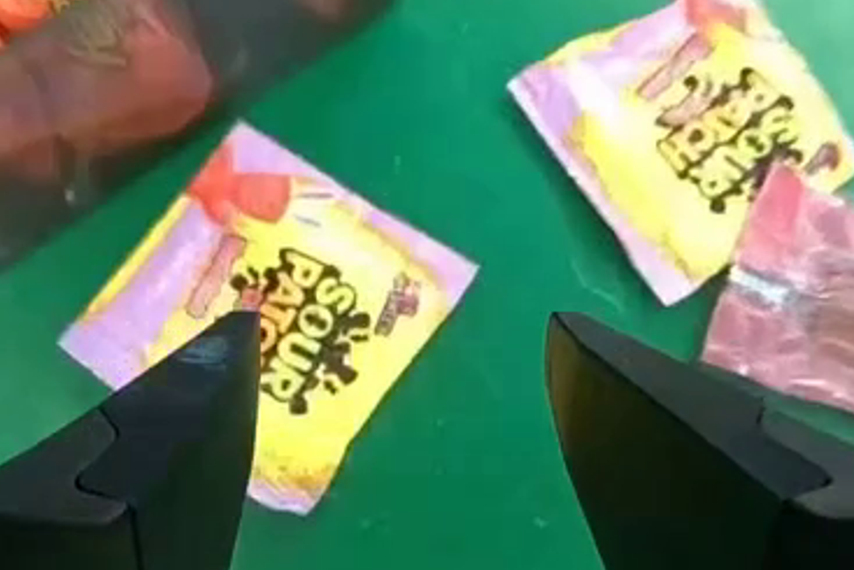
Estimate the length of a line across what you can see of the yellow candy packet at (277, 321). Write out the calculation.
Real span: about 7.7 cm
Opposite edges: (151, 233), (382, 394)
Apparent span = sqrt((382 - 151)^2 + (394 - 233)^2) = 282 px
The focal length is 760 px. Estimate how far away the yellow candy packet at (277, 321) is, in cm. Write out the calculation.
Depth = focal length * real span / apparent span = 760 * 7.7 / 282 = 20.8 cm
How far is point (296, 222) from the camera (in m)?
0.210
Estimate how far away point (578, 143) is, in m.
0.218
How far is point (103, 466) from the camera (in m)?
0.063
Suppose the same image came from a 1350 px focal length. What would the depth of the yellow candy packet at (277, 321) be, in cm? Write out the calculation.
Depth = focal length * real span / apparent span = 1350 * 7.7 / 282 = 36.9 cm
